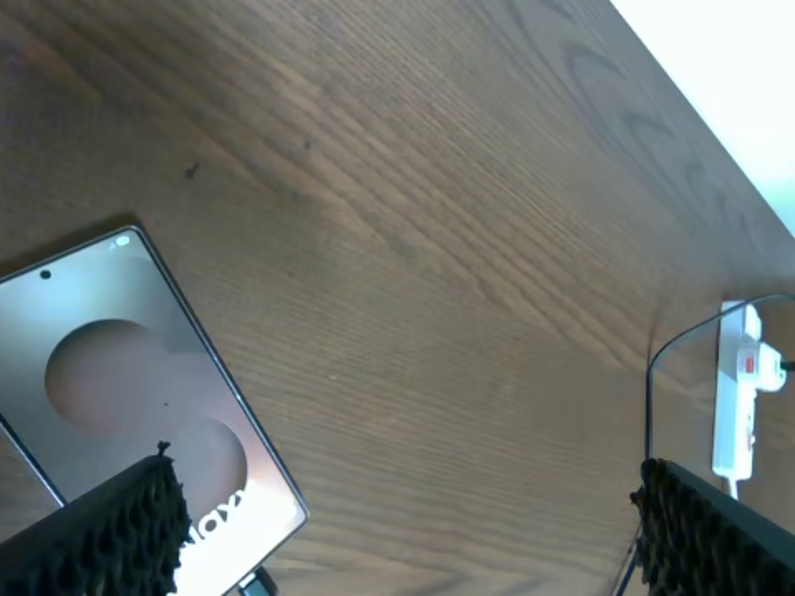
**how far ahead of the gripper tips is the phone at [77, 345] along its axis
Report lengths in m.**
0.107 m forward.

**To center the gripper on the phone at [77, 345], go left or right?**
The phone at [77, 345]? left.

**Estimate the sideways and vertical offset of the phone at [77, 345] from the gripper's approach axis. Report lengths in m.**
The gripper should go 0.135 m left and 0.035 m down.

